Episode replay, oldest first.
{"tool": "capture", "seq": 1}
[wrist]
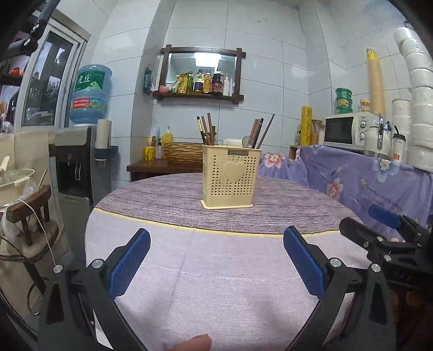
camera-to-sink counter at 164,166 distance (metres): 0.985
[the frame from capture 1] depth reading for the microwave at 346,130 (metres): 0.804
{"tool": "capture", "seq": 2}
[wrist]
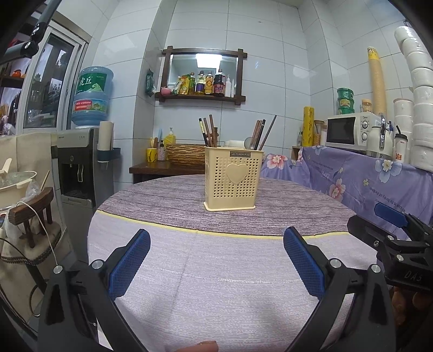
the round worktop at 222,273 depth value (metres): 0.200
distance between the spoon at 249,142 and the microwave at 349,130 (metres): 0.874
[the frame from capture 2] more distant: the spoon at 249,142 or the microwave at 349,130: microwave
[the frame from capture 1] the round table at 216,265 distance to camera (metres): 0.214
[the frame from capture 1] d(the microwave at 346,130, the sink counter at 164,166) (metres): 1.205
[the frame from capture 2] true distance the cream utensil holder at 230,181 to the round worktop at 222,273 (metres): 0.235
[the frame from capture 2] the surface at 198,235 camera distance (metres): 0.294
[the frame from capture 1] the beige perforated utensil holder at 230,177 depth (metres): 0.396
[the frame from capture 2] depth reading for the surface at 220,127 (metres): 1.370
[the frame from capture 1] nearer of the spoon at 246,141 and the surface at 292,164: spoon at 246,141
